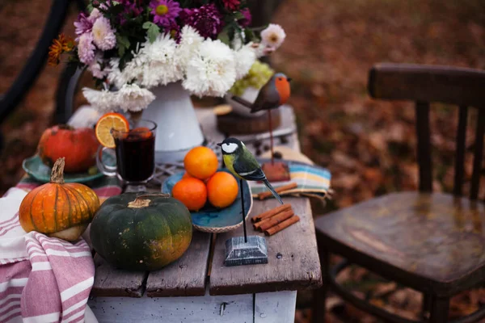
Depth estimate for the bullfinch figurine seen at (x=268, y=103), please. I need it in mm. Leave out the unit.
1620
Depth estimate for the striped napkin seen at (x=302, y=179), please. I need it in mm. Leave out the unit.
1679
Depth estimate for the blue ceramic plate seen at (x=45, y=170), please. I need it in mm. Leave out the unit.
1702
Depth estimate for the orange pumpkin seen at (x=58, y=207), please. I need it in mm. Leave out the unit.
1384
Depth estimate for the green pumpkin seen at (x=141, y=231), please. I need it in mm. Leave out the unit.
1327
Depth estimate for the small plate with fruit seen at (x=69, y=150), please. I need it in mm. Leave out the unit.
1662
